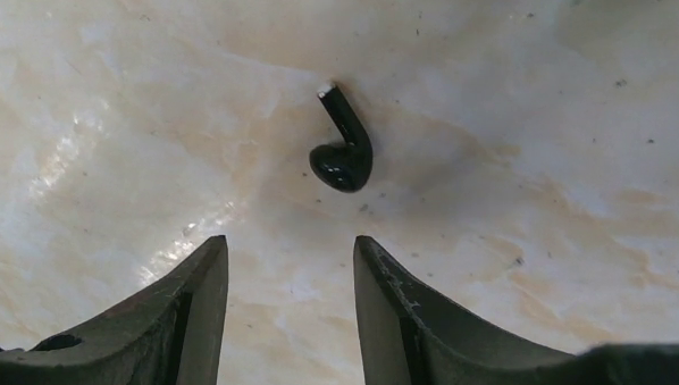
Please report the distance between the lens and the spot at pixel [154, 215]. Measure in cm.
17.8

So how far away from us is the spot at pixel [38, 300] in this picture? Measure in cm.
22.1

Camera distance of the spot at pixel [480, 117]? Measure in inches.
5.4

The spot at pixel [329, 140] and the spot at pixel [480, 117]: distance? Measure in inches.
1.7

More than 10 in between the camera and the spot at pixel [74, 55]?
No

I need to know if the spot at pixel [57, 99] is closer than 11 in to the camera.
Yes

